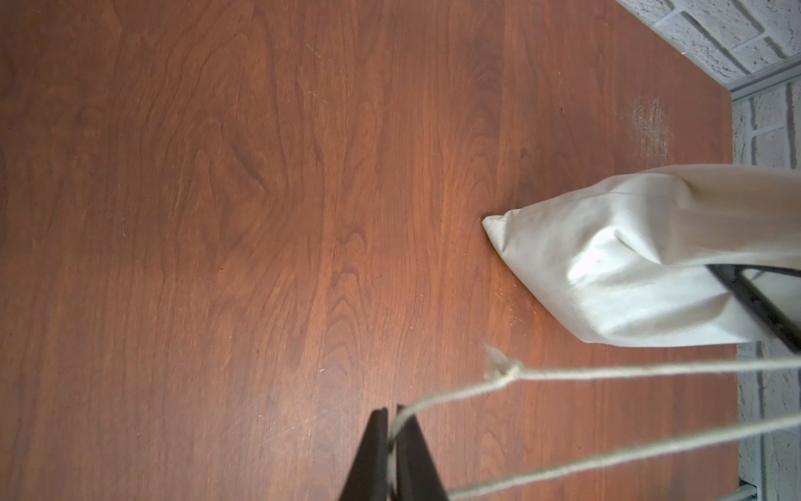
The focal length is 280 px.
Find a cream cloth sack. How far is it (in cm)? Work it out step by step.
Location: (610, 249)
Edge pixels: (640, 172), (648, 346)
Size in the image = √((648 - 640)² + (346 - 172)²) = 174 px
True size ≈ 12.6 cm
Distance = focal length × true size / size in the image = 280 × 12.6 / 174 = 20.3 cm
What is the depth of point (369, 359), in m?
0.243
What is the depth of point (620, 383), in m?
0.380
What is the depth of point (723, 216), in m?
0.182
